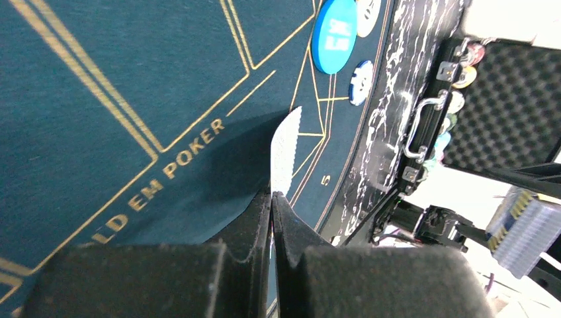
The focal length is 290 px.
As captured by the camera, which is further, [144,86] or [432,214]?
[432,214]

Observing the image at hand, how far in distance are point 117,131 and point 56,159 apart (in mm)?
21

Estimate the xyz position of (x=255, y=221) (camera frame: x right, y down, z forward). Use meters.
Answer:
(-0.007, 0.021, 0.099)

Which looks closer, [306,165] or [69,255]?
[69,255]

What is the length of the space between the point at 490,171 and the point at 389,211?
333 mm

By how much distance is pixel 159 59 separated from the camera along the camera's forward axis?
109 mm

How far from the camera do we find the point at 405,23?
30.7cm

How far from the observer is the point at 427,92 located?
1.630ft

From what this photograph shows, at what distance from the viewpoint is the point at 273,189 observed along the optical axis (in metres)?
0.15

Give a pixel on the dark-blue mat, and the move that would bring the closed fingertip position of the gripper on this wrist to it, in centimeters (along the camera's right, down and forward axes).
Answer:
(99, 99), offset (-5.8, -3.9, -5.2)

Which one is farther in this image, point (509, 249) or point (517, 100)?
point (517, 100)

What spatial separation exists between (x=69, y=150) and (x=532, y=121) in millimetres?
812

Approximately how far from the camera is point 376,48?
0.850ft

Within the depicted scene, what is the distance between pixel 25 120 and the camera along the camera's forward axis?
0.08m

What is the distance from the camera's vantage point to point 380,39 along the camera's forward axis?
0.26m

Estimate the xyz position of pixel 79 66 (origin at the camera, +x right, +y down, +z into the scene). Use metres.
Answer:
(-0.062, -0.030, 0.090)

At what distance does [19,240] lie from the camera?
0.09m

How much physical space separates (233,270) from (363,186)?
1.287ft
